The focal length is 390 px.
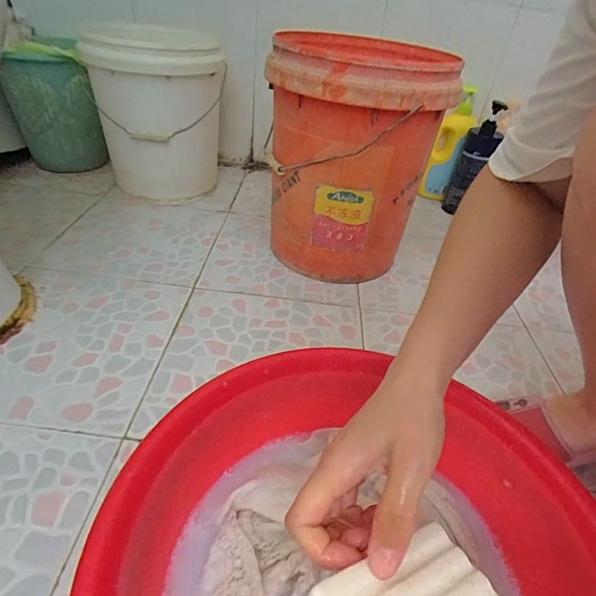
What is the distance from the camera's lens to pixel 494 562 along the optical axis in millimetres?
355

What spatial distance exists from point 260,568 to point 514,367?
0.484 metres

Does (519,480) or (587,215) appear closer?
(587,215)

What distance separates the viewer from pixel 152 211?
87.4 cm

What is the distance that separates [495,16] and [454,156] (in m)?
0.307

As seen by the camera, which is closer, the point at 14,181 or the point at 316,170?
the point at 316,170

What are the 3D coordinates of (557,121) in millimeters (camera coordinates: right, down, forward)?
(168, -114, 255)

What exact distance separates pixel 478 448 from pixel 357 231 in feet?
1.312

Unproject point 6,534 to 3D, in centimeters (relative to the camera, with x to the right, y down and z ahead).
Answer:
(-27.4, 22.3, 37.1)

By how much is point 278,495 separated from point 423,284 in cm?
52.6

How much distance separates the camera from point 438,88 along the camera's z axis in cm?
55.3

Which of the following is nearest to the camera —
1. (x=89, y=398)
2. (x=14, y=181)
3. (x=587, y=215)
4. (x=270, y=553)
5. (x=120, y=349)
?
(x=587, y=215)

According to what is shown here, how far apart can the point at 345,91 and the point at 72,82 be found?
1.962 ft

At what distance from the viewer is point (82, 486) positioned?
410mm

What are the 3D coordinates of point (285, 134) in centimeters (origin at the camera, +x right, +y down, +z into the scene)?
(-2.0, -26.4, 63.5)

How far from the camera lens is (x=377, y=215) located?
26.24 inches

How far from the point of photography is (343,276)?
29.13 inches

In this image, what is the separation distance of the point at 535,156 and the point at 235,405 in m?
0.320

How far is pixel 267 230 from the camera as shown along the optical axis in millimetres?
874

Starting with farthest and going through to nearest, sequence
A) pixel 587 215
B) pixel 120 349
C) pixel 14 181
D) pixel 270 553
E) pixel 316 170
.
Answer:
pixel 14 181, pixel 316 170, pixel 120 349, pixel 270 553, pixel 587 215

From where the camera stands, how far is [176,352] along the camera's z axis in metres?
0.567

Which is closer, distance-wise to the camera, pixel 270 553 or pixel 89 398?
pixel 270 553

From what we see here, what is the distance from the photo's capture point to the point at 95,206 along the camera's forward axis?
850mm
